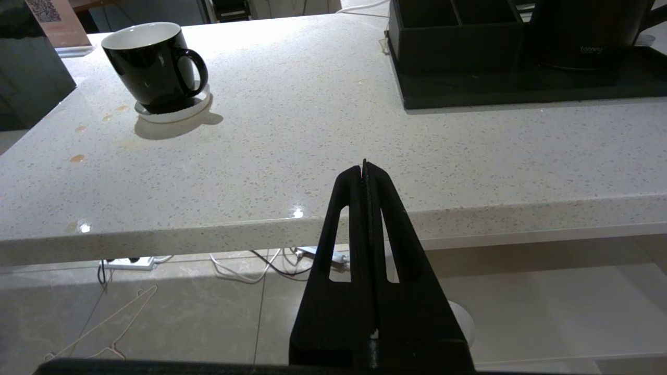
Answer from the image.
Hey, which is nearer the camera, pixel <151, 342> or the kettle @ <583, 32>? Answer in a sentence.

The kettle @ <583, 32> is closest.

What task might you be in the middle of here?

I may be about to handle something on the counter, but my gripper is closed and empty, so the exact task isn't clear.

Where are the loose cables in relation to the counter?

They are on the tiled floor, below the counter.

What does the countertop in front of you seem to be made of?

It looks like pale, speckled stone or a stone-like composite.

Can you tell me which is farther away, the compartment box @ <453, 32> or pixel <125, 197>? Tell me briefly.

Farther: the compartment box @ <453, 32>

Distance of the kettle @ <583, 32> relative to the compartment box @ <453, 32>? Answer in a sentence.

That's roughly 6.6 inches.

